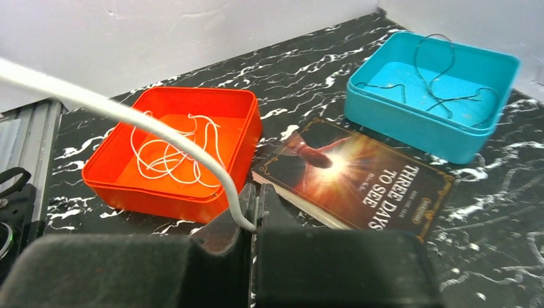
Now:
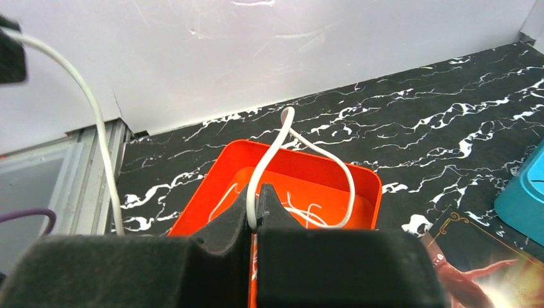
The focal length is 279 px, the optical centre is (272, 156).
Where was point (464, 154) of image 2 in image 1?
[329, 85]
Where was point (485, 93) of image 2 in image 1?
[348, 46]
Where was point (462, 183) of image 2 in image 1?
[325, 102]
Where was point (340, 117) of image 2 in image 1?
[242, 74]
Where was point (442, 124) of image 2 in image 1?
[315, 69]
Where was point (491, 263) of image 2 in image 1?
[334, 141]
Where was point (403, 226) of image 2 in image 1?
[282, 133]
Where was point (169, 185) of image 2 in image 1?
[102, 136]
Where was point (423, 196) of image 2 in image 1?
[297, 113]
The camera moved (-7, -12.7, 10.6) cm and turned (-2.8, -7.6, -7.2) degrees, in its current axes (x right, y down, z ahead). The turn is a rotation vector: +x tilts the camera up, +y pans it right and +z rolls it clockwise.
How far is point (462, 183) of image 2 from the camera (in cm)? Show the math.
Same point in image 1: (325, 102)
Lens distortion: small
Without the rotation = (325, 102) rotated by (2.8, 7.6, 7.2) degrees = (373, 95)
Parallax in x = 373 − 462 = -89 px
Pixels from centre = 373 − 272 = 101 px
Depth = (focal length × move right − pixels from centre × move ahead) / parallax = (279 × (-7) − 101 × 10.6) / (-89) = (-1953 − 1070.6) / (-89) = -3023.6 / (-89) = 34.0 cm
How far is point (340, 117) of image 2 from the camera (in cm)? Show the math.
Same point in image 1: (242, 74)
Lens distortion: small
Without the rotation = (242, 74) rotated by (2.8, 7.6, 7.2) degrees = (290, 58)
Parallax in y = 58 − 117 = -59 px
Pixels from centre = 58 − 156 = -98 px
Depth = (focal length × move down − pixels from centre × move ahead) / parallax = (279 × (-12.7) − (-98) × 10.6) / (-59) = (-3543.3 − (-1038.8)) / (-59) = -2504.5 / (-59) = 42.4 cm
